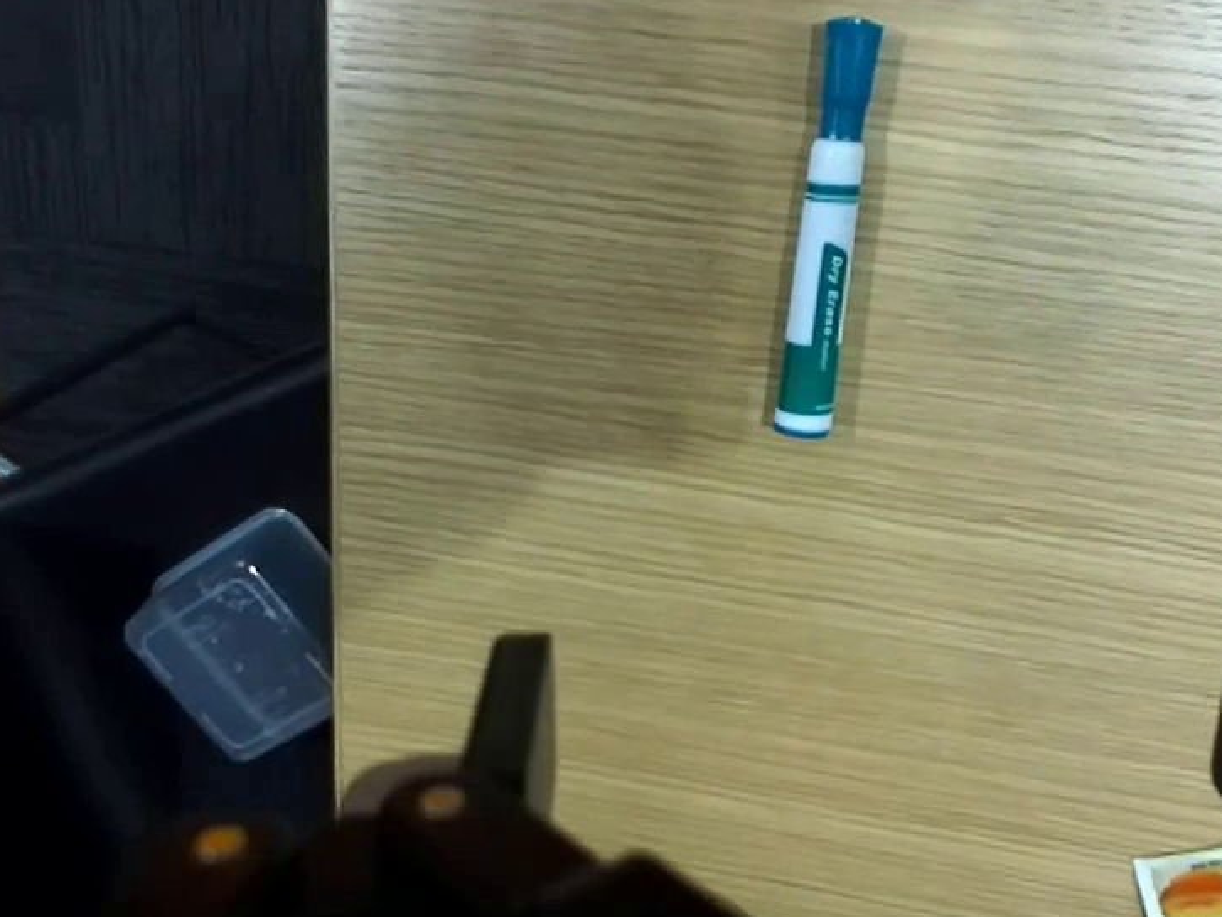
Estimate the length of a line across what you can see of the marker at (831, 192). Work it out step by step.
Real size ≈ 13.2 cm
Edge pixels: (800, 439), (854, 17)
Apparent size = √((854 - 800)² + (439 - 17)²) = 425 px
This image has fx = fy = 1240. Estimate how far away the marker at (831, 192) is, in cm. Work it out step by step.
Distance from the camera = focal length × real size / apparent size = 1240 × 13.2 / 425 = 38.5 cm
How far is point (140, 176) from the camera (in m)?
1.333
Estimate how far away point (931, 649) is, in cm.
46.3
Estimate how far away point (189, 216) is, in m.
1.341
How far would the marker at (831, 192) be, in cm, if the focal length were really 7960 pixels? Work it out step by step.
Distance from the camera = focal length × real size / apparent size = 7960 × 13.2 / 425 = 247.2 cm
